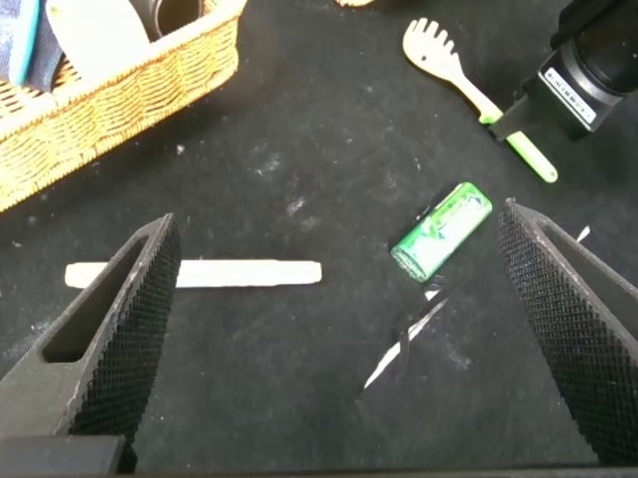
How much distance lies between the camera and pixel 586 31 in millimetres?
256

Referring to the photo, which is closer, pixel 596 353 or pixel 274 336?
pixel 596 353

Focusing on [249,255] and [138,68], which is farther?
[249,255]

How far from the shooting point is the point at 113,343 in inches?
2.98

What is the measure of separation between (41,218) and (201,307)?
0.114 metres

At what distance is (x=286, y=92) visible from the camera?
330 millimetres

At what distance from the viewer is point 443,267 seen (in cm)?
31.4

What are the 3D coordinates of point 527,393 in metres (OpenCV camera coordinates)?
(0.142, 0.106, 0.297)

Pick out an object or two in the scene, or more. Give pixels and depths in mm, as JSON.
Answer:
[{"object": "gum pack", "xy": [441, 231], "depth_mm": 303}, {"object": "stick", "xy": [193, 274], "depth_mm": 261}]

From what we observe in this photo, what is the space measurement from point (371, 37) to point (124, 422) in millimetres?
365

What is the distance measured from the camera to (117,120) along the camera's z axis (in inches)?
10.47

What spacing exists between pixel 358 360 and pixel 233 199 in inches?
5.33

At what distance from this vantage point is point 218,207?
0.289m

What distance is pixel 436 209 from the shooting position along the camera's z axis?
1.027 feet

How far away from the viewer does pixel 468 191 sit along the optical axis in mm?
319

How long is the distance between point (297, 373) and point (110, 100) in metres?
0.199

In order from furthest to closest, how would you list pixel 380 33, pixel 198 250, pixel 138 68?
1. pixel 380 33
2. pixel 198 250
3. pixel 138 68

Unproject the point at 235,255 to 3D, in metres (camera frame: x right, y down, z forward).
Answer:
(-0.055, 0.011, 0.281)
